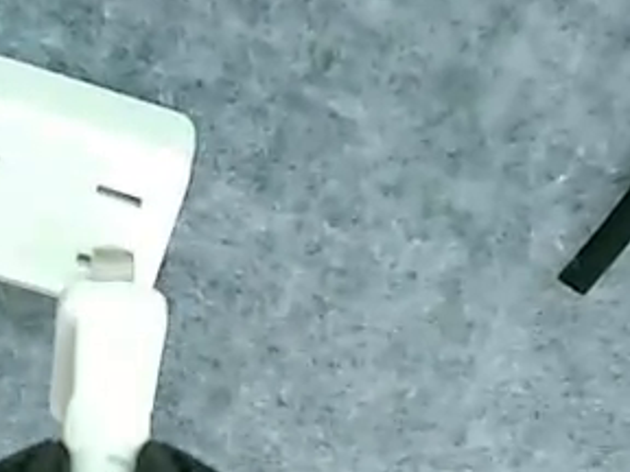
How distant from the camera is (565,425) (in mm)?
206

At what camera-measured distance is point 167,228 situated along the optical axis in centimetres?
15.8

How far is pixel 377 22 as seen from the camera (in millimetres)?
166

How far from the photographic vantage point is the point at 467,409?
20.2 cm

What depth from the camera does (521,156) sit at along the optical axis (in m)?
0.18

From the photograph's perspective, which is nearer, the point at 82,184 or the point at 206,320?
the point at 82,184

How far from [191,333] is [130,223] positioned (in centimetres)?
4.0

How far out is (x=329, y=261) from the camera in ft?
0.60

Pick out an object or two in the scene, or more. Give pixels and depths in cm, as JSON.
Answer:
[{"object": "white two-prong plug", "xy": [103, 359], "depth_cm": 13.2}, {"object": "white outlet block", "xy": [16, 186], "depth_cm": 15.2}]

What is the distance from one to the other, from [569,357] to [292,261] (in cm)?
5.8

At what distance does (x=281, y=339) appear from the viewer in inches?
7.52

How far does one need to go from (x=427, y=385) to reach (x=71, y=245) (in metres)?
0.08

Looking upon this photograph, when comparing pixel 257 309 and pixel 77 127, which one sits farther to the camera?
pixel 257 309

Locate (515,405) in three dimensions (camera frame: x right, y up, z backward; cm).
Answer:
(3.9, -3.4, -20.3)

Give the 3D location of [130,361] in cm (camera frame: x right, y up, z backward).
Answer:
(-2.5, -1.7, -13.3)

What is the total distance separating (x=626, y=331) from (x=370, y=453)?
5.5 cm

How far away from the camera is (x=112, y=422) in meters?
0.13
